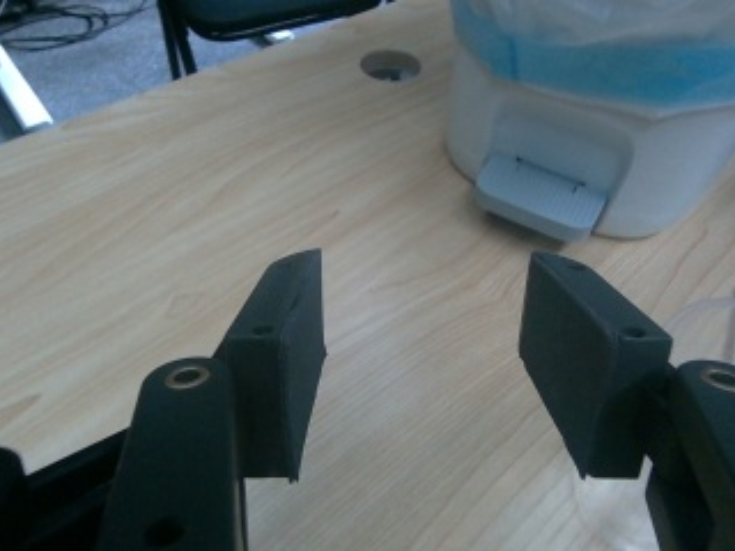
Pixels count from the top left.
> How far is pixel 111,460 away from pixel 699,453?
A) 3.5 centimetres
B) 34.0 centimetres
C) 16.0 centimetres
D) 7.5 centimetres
D)
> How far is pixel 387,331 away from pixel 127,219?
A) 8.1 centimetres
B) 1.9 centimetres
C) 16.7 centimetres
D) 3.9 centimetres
C)
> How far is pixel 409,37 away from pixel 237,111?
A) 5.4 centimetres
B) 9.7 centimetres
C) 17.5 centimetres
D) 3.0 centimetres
C)
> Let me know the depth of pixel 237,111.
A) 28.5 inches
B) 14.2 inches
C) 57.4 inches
B)
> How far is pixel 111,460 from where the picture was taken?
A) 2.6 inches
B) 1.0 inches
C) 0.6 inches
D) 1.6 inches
A)
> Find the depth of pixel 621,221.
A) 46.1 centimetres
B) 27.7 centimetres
B)
